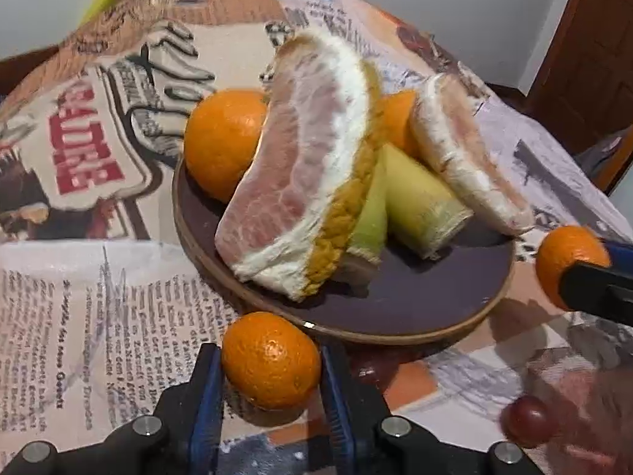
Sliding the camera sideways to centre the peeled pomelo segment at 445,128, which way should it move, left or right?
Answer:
Right
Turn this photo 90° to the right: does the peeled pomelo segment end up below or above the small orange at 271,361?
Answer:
Below
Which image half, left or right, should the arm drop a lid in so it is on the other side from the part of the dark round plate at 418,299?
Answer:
Left
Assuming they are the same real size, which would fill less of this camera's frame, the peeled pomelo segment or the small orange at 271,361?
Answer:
The peeled pomelo segment
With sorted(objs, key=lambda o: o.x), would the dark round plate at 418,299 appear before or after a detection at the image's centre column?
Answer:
After
